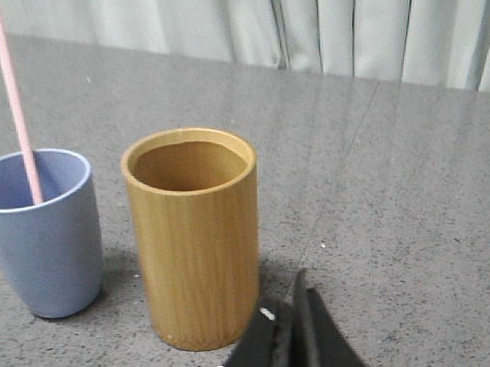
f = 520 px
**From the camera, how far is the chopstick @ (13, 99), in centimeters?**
I'd say 36cm.

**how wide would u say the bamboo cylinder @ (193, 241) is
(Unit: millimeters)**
That'd be about 77mm.

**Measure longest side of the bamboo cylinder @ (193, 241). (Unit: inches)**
I'd guess 6in.

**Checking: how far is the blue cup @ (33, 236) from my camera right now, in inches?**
I'd say 13in.

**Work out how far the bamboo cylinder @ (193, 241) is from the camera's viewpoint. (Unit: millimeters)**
Around 307mm.

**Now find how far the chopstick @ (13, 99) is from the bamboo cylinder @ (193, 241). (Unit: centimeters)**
Looks like 17cm.

